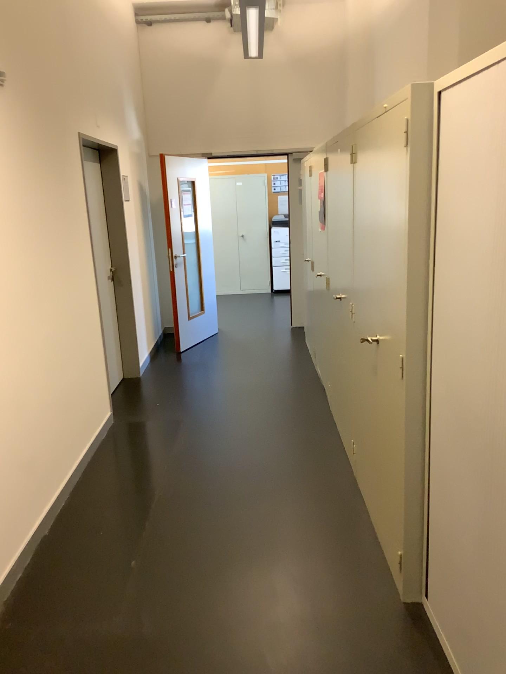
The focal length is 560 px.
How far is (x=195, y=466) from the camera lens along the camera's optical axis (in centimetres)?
340

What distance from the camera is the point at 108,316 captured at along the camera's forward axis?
442 centimetres

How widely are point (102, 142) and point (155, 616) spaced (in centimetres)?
329

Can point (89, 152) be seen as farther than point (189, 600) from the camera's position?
Yes

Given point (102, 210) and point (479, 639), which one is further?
point (102, 210)

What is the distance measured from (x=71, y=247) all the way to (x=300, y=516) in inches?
78.9

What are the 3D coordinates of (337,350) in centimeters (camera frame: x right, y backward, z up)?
(54, -356, -13)

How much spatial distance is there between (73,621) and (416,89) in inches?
90.5

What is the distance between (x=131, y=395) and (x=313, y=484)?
2028mm

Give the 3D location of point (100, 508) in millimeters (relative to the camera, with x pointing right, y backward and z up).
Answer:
(-810, -2984, -954)

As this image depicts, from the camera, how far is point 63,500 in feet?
9.86

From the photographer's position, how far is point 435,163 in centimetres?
170

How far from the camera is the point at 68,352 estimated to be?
3203mm

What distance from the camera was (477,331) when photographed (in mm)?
1502

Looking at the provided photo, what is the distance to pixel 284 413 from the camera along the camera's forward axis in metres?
4.18

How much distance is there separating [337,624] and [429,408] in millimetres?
914

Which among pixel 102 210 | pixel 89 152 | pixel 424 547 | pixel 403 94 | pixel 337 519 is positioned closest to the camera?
pixel 403 94

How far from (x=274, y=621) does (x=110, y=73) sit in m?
4.17

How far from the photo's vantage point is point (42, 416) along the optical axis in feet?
9.10

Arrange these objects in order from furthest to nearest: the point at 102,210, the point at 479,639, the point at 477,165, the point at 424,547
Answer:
the point at 102,210
the point at 424,547
the point at 479,639
the point at 477,165

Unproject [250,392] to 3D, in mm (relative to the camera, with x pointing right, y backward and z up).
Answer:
(-13, -4641, -521)

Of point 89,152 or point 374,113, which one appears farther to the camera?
point 89,152

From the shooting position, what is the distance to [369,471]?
2596mm
